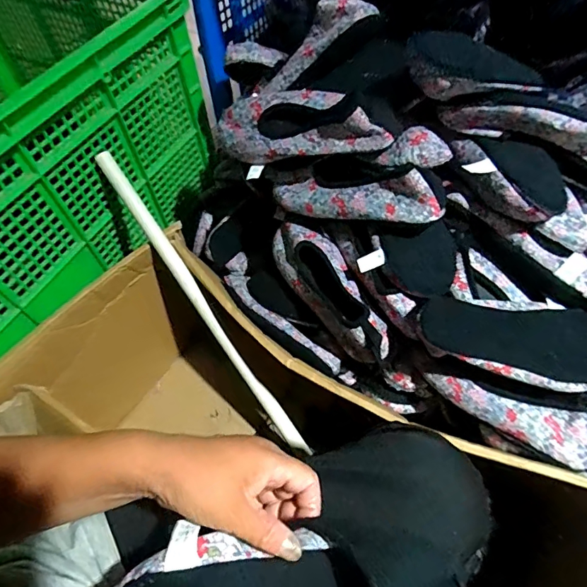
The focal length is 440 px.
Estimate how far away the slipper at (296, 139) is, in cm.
58.5
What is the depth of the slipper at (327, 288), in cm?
61.1
